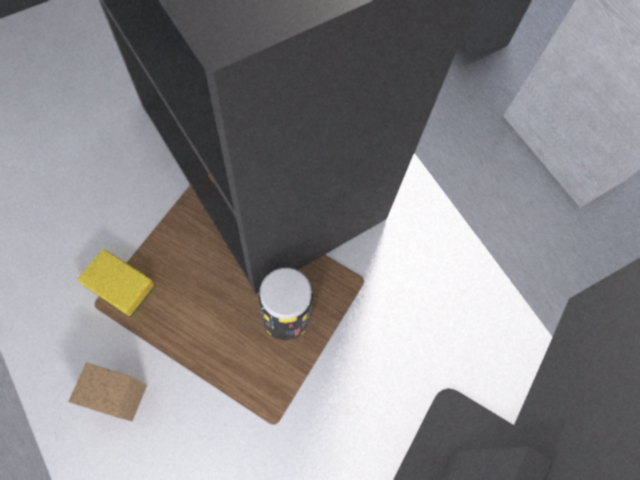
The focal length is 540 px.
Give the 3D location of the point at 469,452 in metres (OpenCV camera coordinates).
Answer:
(0.194, 0.275, 0.702)

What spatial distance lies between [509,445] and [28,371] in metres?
0.680

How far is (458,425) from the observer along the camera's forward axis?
31.42 inches

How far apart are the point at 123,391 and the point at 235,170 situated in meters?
0.388

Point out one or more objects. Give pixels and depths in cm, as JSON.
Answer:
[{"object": "box", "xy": [108, 392], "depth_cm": 71.6}]

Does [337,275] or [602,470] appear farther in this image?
[337,275]

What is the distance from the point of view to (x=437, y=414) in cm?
80.2

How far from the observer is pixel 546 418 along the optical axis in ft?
1.978

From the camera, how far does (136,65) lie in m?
0.873

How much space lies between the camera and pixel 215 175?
63.1cm

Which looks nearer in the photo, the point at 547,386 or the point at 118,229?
the point at 547,386

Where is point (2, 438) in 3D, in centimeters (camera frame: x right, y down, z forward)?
(-93.5, 58.4, 159.6)

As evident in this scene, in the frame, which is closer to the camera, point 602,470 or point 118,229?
point 602,470

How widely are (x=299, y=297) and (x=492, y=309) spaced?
0.348 metres

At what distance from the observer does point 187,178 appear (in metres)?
0.916

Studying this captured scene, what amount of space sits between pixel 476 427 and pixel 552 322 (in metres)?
1.165

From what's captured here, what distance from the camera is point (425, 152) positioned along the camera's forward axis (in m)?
2.050

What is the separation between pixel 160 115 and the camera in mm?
960
